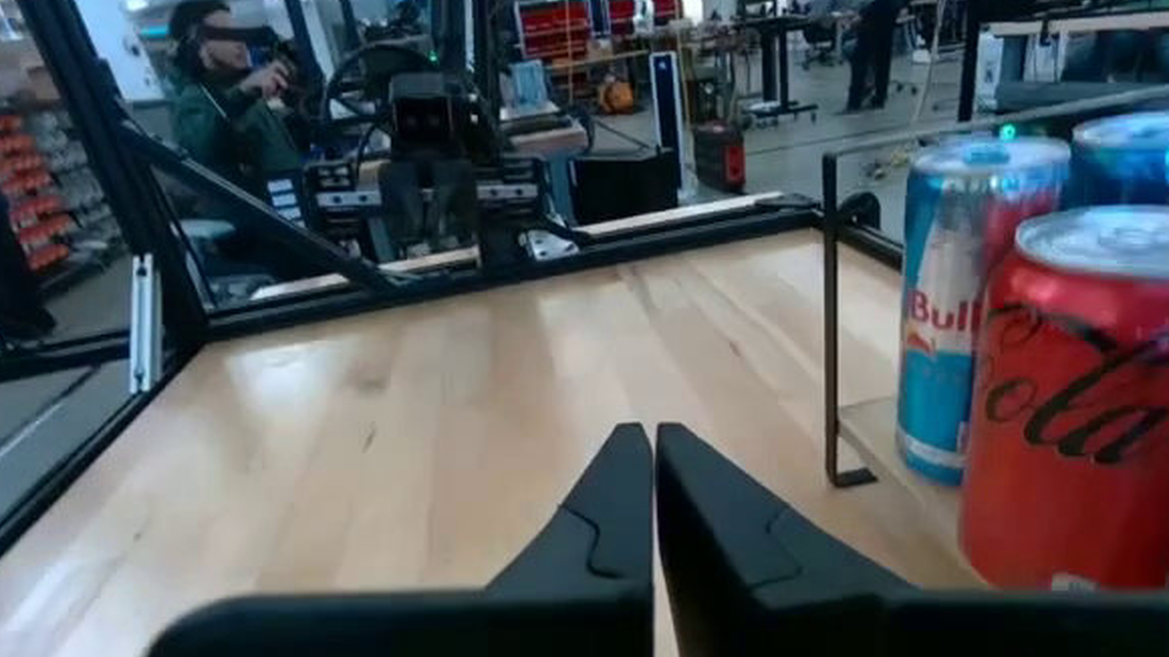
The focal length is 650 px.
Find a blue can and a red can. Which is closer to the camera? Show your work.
Blue can: pixel (966, 299), depth ≈ 23.8 cm
Red can: pixel (1091, 398), depth ≈ 17.2 cm
Comparison: 17.2 < 23.8
Answer: red can
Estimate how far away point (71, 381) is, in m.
0.671
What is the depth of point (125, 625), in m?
0.331
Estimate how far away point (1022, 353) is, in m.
0.182
